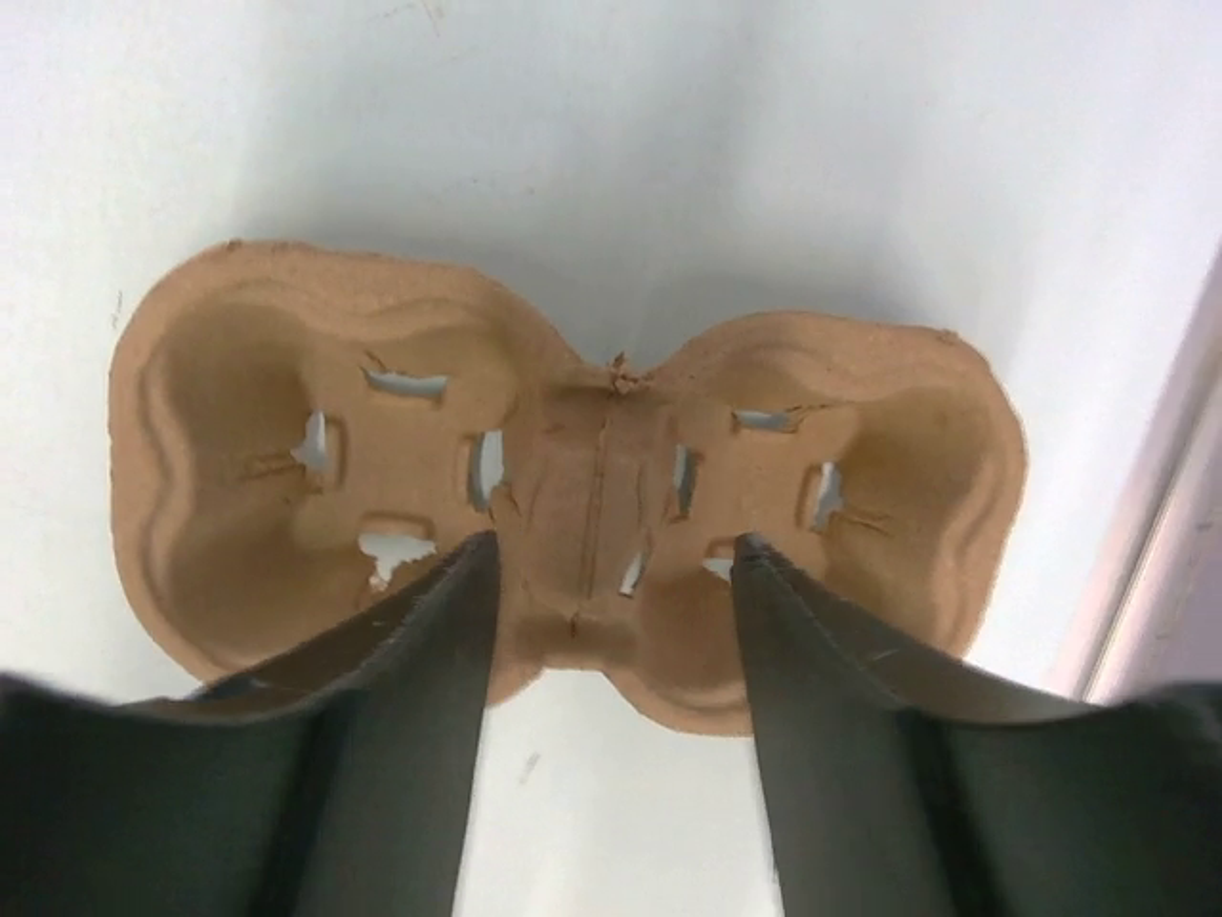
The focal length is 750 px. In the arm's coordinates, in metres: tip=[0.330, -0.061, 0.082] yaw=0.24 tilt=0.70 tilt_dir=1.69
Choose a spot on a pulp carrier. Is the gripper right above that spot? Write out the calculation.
Pulp carrier: at (268, 459)
Where the gripper would land: (607, 528)
Gap right in the picture ≈ -0.084 m
Gap up in the picture ≈ 0.010 m
Picture right, in the arm's axes = (cos(yaw), sin(yaw)) = (cos(0.24), sin(0.24)) = (0.971, 0.238)
Picture up, in the arm's axes = (-sin(yaw), cos(yaw)) = (-0.238, 0.971)
Move = gap right × picture right + gap up × picture up = -0.084 × (0.971, 0.238) + 0.010 × (-0.238, 0.971) = (-0.084, -0.010) m
Goal = tip + move = (0.330, -0.061) + (-0.084, -0.010) = (0.246, -0.071) m
Distance to move = √((-0.084)² + (-0.010)²) = 0.085 m
Lined up (within 0.02 m)? 0.085 ≥ 0.02, so no
